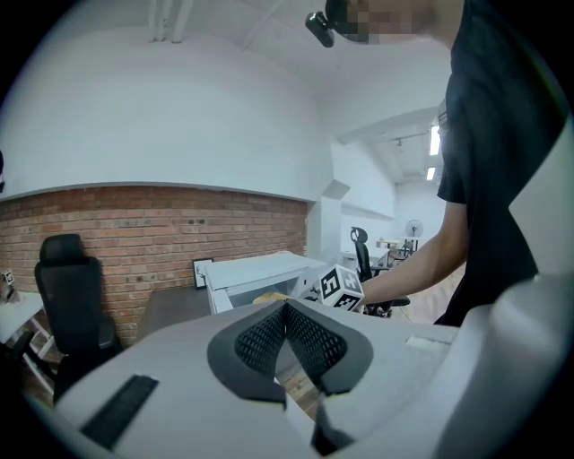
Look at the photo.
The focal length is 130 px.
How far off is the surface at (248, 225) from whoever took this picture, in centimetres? 109.4 cm
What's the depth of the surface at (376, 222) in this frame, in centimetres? 323.6 cm
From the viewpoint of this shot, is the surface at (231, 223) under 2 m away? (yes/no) yes
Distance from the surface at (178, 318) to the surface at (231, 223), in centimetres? 71.8 cm
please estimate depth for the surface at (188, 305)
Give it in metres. 0.596 m
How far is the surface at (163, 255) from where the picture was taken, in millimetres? 697 mm
